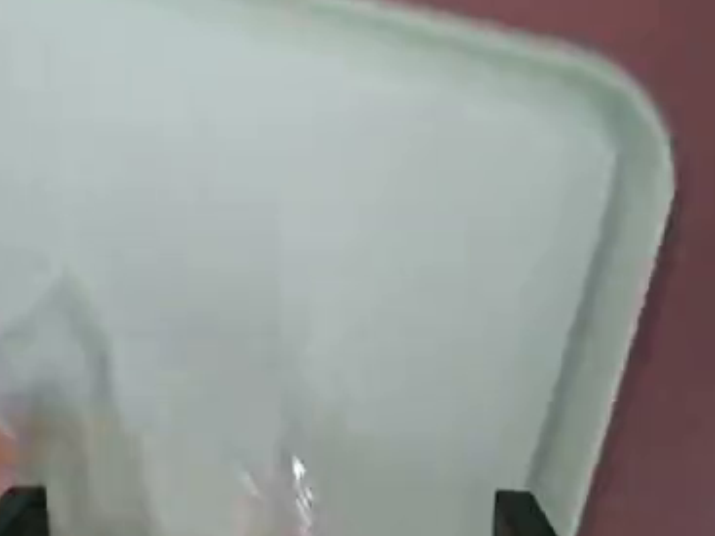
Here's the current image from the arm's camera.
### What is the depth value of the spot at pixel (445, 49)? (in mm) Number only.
214

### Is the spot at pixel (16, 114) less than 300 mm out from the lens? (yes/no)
yes

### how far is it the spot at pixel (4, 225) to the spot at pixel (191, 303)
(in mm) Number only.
62

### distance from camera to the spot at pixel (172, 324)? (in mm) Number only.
217

